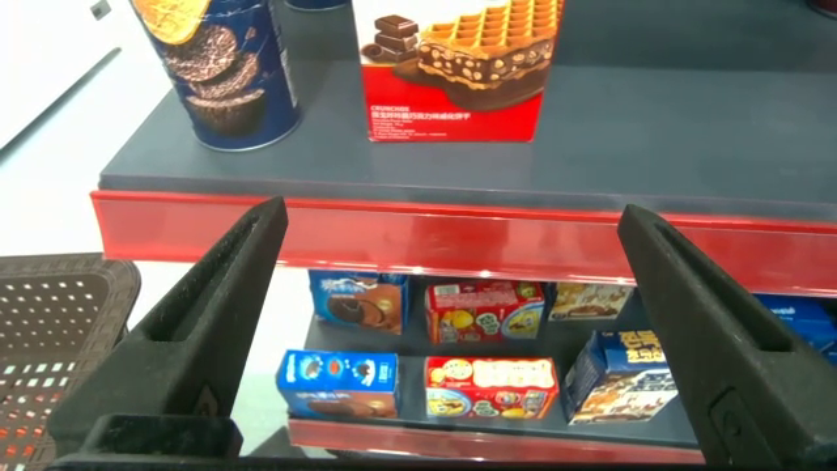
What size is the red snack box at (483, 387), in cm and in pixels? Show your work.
Real size ≈ 14.6 cm
Opposite edges: (426, 386), (557, 389)
Size in pixels = √((557 - 426)² + (389 - 386)²) = 131 px
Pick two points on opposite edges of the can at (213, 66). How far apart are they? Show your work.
Real size ≈ 6.1 cm
Opposite edges: (173, 82), (281, 42)
Size in pixels = √((281 - 173)² + (82 - 42)²) = 115 px
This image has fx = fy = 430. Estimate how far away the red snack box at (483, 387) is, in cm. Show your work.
Distance from the camera = focal length · real size / size in pixels = 430 · 14.6 / 131 = 47.9 cm
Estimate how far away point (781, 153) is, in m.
0.24
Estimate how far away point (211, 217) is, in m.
0.24
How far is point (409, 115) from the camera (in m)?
0.24
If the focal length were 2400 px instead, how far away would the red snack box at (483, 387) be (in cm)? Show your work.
Distance from the camera = focal length · real size / size in pixels = 2400 · 14.6 / 131 = 267.5 cm
